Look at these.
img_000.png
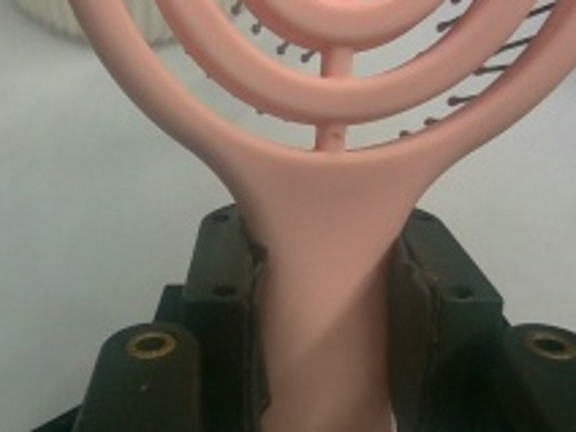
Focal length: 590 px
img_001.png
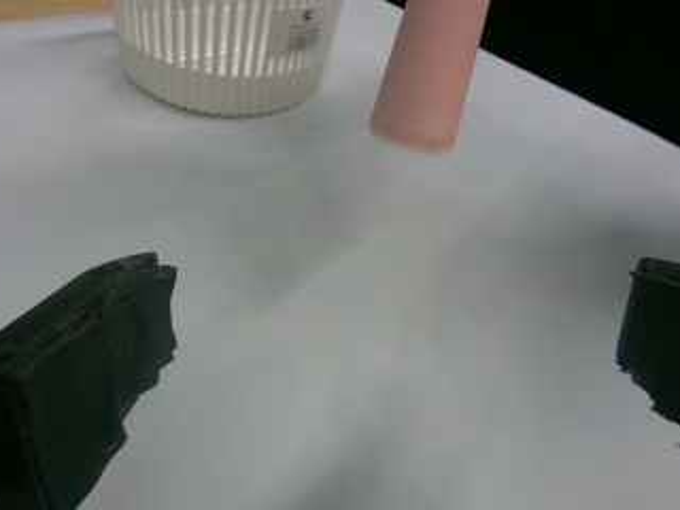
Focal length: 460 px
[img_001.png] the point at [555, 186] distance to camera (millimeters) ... 354
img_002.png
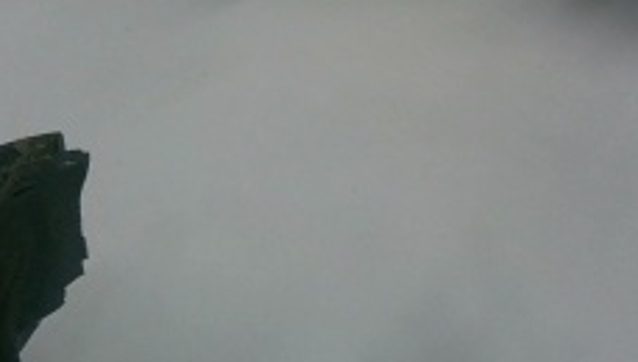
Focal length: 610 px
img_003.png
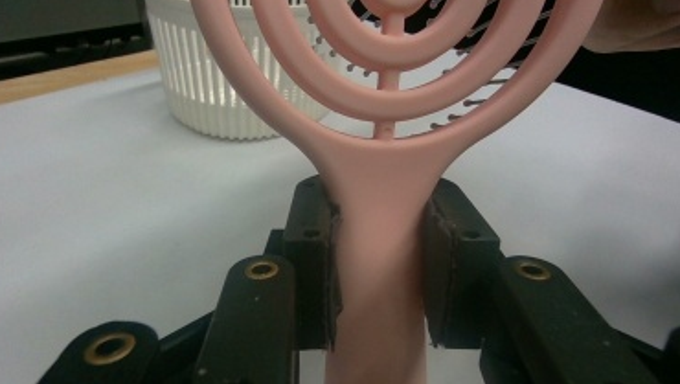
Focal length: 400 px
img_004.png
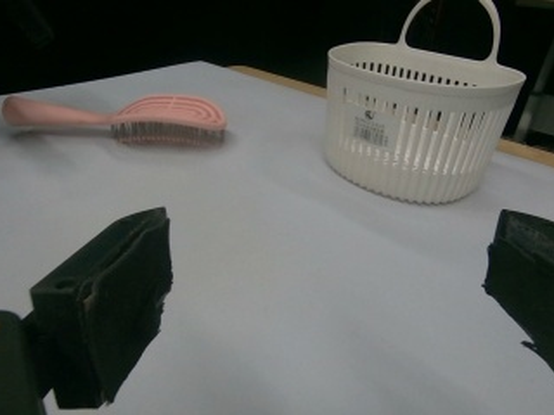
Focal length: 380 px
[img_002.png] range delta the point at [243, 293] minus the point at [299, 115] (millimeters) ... -58
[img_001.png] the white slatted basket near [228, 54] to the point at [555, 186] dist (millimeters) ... 255
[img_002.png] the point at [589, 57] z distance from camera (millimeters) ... 301
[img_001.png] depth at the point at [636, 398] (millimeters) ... 222
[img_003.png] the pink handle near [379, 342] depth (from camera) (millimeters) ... 94
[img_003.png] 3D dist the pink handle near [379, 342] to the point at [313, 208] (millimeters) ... 36
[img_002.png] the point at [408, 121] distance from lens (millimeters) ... 244
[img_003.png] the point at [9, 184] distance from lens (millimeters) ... 247
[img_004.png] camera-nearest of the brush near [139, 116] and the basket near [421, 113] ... basket
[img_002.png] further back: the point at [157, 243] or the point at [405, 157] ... point at [405, 157]
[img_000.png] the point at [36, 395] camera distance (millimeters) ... 178
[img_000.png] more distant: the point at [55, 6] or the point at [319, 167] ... point at [55, 6]
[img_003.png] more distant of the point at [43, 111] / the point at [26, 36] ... point at [26, 36]
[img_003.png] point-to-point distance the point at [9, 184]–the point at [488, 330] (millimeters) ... 293
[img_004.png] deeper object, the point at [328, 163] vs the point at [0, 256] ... point at [328, 163]
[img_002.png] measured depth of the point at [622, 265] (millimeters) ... 209
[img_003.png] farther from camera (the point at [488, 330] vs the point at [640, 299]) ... point at [640, 299]
